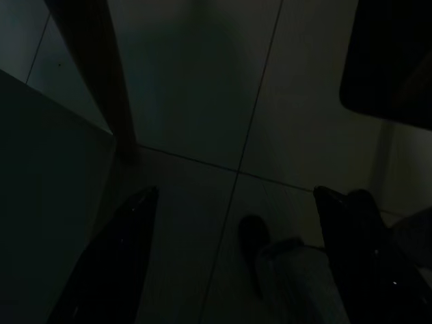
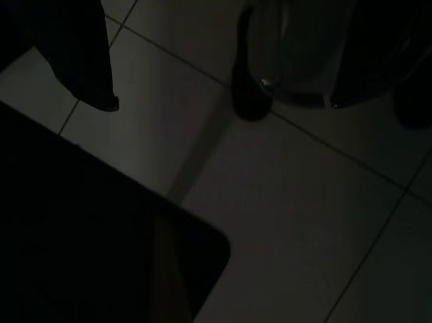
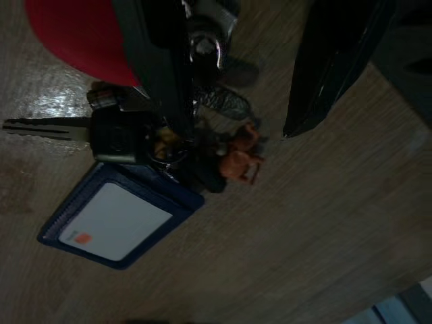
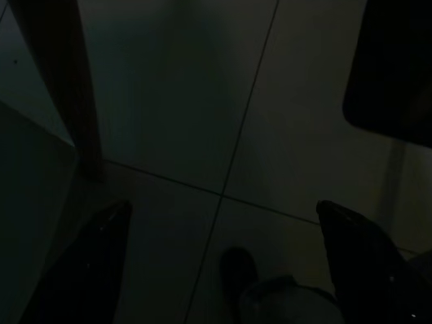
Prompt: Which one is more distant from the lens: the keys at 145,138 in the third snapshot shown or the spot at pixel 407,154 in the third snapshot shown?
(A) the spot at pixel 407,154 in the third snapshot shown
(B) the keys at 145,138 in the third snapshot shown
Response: (A) the spot at pixel 407,154 in the third snapshot shown

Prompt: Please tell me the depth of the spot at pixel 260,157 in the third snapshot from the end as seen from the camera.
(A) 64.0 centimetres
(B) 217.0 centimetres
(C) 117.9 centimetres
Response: (A) 64.0 centimetres

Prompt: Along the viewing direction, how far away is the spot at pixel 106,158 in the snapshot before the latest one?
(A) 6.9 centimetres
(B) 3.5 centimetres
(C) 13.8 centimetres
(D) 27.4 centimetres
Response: (C) 13.8 centimetres

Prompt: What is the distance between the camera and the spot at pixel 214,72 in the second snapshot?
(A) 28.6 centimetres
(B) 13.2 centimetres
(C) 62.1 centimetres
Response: (C) 62.1 centimetres

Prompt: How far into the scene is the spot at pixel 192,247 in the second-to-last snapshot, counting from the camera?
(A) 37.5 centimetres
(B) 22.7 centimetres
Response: (B) 22.7 centimetres

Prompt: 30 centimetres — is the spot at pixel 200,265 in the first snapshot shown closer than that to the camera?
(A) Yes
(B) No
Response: (B) No

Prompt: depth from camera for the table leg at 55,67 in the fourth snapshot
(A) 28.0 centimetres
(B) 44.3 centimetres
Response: (A) 28.0 centimetres

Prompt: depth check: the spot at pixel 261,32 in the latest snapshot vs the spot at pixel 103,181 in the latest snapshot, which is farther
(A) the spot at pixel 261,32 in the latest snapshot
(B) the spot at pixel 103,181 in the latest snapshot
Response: (A) the spot at pixel 261,32 in the latest snapshot

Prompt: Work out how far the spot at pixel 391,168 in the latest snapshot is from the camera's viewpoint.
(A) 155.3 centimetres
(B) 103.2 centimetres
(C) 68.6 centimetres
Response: (C) 68.6 centimetres

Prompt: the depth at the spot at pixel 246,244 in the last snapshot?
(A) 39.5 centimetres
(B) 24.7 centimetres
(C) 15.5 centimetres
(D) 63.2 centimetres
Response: (D) 63.2 centimetres

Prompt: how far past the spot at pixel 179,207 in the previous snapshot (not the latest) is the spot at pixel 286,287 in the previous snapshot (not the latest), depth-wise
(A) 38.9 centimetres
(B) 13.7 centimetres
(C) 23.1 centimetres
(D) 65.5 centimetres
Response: (B) 13.7 centimetres

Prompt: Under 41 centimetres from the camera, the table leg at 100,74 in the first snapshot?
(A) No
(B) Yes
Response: (B) Yes

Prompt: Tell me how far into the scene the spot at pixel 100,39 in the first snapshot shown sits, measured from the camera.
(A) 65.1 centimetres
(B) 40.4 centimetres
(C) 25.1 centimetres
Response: (C) 25.1 centimetres

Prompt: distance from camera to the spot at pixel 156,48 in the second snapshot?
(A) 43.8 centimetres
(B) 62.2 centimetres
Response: (B) 62.2 centimetres

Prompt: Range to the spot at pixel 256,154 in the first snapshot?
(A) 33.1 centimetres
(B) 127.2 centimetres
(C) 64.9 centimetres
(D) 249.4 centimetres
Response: (C) 64.9 centimetres

